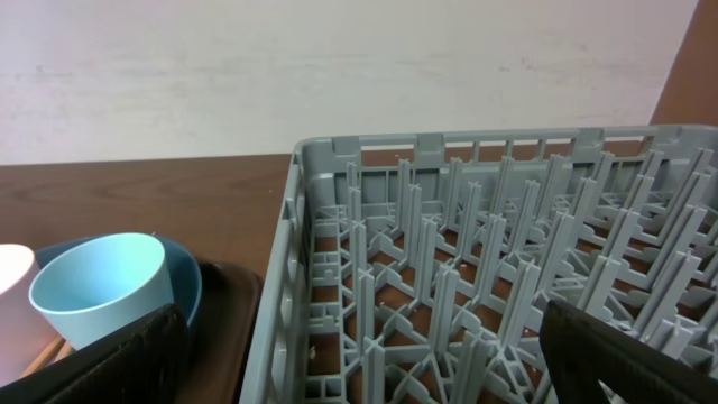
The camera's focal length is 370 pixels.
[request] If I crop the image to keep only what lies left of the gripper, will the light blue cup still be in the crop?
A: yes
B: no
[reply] A
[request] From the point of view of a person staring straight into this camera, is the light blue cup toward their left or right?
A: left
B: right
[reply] B
